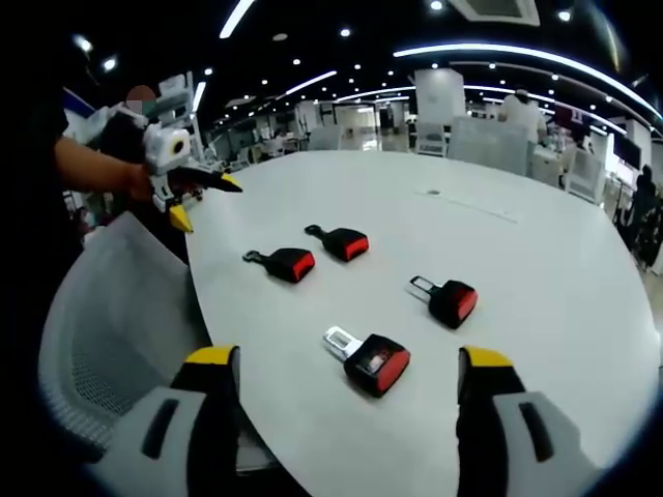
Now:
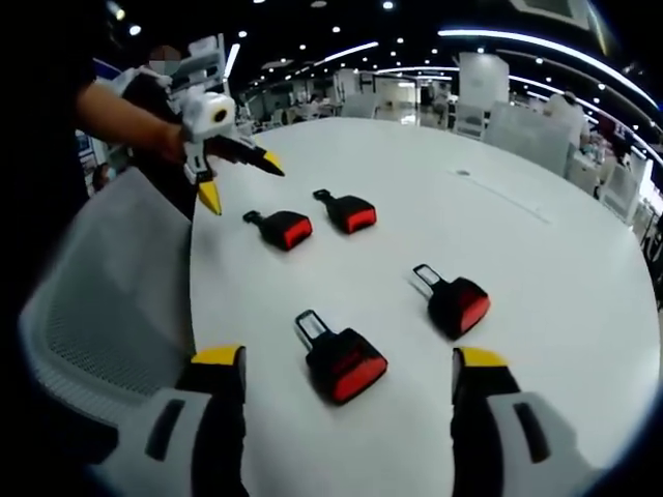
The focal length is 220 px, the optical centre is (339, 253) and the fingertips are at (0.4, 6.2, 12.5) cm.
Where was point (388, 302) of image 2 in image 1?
[396, 310]
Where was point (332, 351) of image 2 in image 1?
[364, 354]
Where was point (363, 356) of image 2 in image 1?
[392, 352]
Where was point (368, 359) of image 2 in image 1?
[396, 353]
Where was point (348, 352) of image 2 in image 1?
[379, 352]
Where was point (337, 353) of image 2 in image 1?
[370, 355]
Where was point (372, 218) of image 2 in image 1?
[365, 246]
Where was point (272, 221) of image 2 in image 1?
[276, 258]
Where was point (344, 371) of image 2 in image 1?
[380, 366]
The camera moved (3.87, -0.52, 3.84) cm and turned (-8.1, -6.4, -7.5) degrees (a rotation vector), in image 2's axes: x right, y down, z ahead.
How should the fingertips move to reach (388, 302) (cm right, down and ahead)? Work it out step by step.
Same point in image 1: (396, 310)
Lens distortion: small
Corrected for the turn = (396, 310) rotated by (8.1, 6.4, 7.5) degrees = (415, 288)
Parallax in x = 415 - 388 = 27 px
Pixels from centre = 415 - 339 = 76 px
Depth = (focal length × move right - pixels from centre × move ahead) / parallax = (220 × 3.87 - 76 × 3.84) / 27 = (851.4 - 291.84) / 27 = 559.56 / 27 = 20.7 cm
Right of the camera ≈ 4.9 cm
Down from the camera ≈ 4.8 cm
From the fingertips = (right, down, depth) - fingertips = (4.9, 4.8, 20.7) - (0.4, 6.2, 12.5) = (4.5, -1.4, 8.2) cm
Would closing now pinch that exact spot? no
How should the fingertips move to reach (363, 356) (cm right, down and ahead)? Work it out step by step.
Same point in image 1: (392, 352)
Lens distortion: small
Corrected for the turn = (392, 352) rotated by (8.1, 6.4, 7.5) degrees = (404, 326)
Parallax in x = 404 - 363 = 41 px
Pixels from centre = 404 - 339 = 65 px
Depth = (focal length × move right - pixels from centre × move ahead) / parallax = (220 × 3.87 - 65 × 3.84) / 41 = (851.4 - 249.6) / 41 = 601.8 / 41 = 14.7 cm
Right of the camera ≈ 1.7 cm
Down from the camera ≈ 7.5 cm
From the fingertips = (right, down, depth) - fingertips = (1.7, 7.5, 14.7) - (0.4, 6.2, 12.5) = (1.3, 1.3, 2.2) cm
Would closing now pinch that exact spot? no
